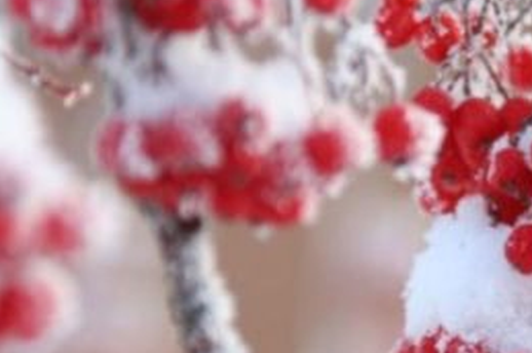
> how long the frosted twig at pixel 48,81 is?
1.6 cm
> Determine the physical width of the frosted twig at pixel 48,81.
0.3 cm
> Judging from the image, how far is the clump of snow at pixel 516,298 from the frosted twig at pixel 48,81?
9.0 cm
